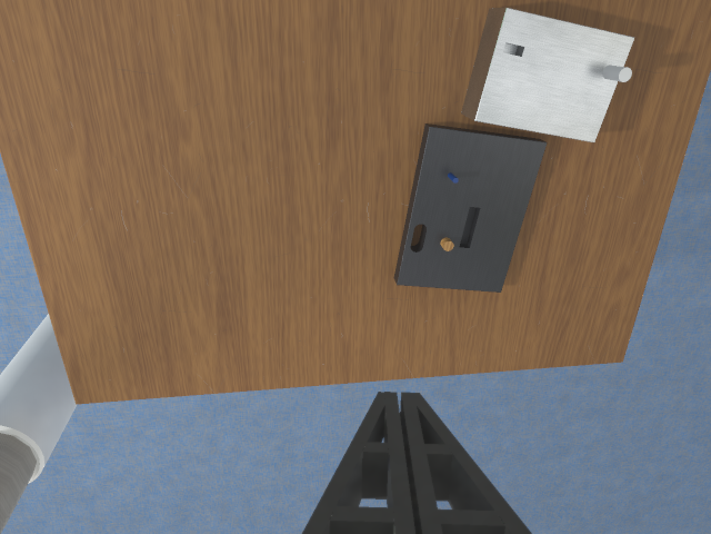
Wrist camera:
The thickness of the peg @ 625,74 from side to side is 1 centimeter.
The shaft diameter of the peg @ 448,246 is 1 centimeter.
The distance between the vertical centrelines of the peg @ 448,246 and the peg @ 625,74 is 19 centimeters.
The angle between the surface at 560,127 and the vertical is 90°.
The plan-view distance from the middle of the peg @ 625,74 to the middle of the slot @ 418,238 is 20 centimeters.
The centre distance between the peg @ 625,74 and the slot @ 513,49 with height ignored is 8 centimeters.
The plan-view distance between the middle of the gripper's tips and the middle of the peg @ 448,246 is 15 centimeters.
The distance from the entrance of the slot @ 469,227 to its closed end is 1 centimeter.
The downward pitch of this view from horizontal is 63°.
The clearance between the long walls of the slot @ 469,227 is 1 centimeter.
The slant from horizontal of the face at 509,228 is 0°.
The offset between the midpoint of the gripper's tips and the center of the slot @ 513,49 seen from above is 17 centimeters.
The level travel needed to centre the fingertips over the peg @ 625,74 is 24 centimeters.
